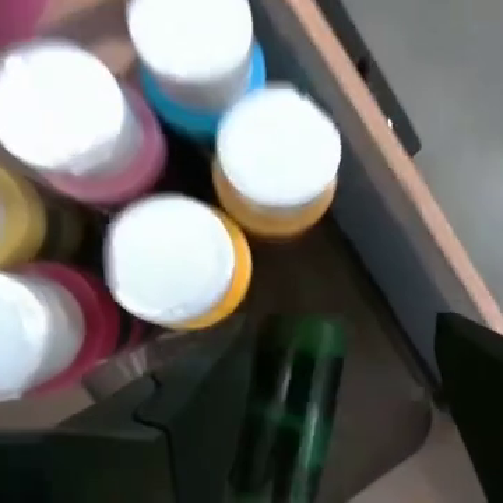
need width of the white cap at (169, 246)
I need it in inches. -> 1.1 inches
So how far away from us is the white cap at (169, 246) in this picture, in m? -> 0.096 meters
